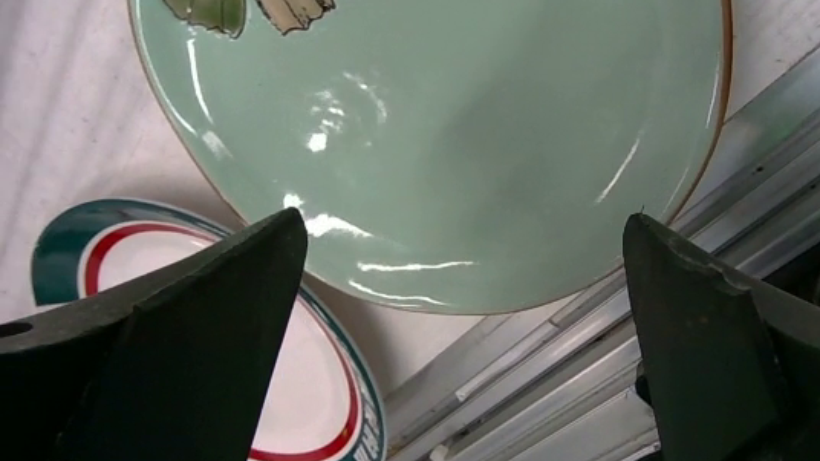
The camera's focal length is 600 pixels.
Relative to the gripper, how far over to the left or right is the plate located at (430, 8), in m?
Left by 0.013 m.
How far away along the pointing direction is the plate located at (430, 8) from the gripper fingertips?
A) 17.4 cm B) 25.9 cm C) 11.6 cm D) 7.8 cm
D)
